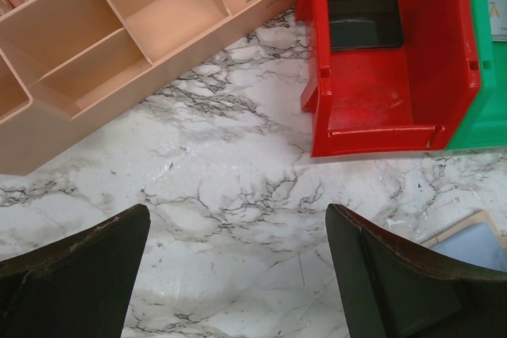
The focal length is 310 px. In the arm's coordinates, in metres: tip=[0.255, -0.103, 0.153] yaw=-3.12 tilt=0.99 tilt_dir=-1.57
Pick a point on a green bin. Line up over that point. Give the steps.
Green bin: at (504, 100)
Spot straight below the gripper: (240, 209)
Offset right in the image ≈ 0.264 m
Offset up in the image ≈ 0.108 m
Image right, in the arm's axes = (cos(yaw), sin(yaw)) = (cos(-3.12), sin(-3.12)) = (-1.000, -0.022)
Image up, in the arm's axes = (-sin(yaw), cos(yaw)) = (0.022, -1.000)
Move = offset right × image right + offset up × image up = 0.264 × (-1.000, -0.022) + 0.108 × (0.022, -1.000) = (-0.262, -0.114) m
Goal = tip + move = (0.255, -0.103) + (-0.262, -0.114) = (-0.007, -0.217) m
Distance to move = √((-0.262)² + (-0.114)²) = 0.286 m
Lined up before the move (within 0.02 m)? 0.286 ≥ 0.02, so no
